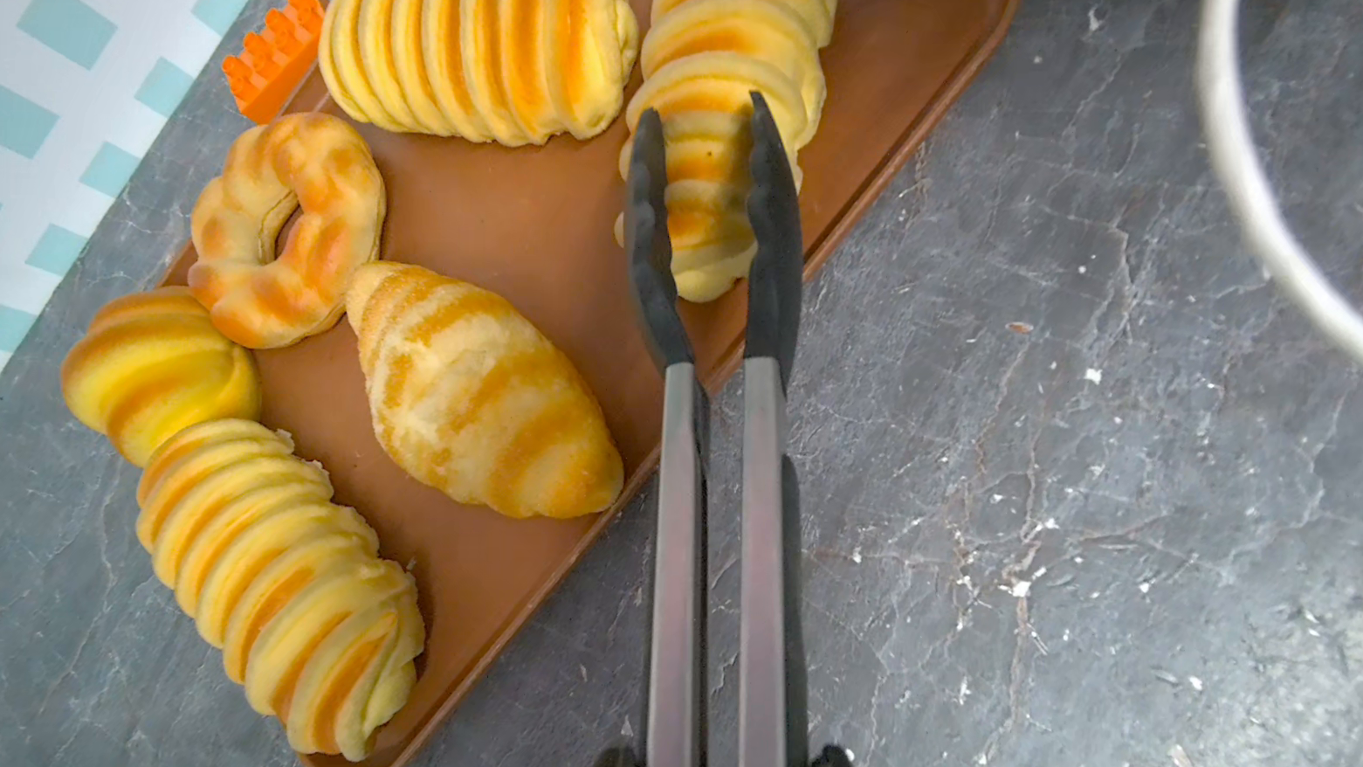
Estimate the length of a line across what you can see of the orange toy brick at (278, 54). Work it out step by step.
Physical size ≈ 6.4 cm
Edges: (237, 103), (324, 2)
Size in pixels = √((324 − 237)² + (103 − 2)²) = 133 px
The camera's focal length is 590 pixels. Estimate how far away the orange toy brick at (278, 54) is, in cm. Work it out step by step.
Depth = focal length × physical size / size in pixels = 590 × 6.4 / 133 = 28.4 cm
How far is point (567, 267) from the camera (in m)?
0.238
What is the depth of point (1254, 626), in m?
0.157
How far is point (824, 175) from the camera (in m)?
0.211
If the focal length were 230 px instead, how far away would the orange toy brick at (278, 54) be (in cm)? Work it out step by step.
Depth = focal length × physical size / size in pixels = 230 × 6.4 / 133 = 11.1 cm
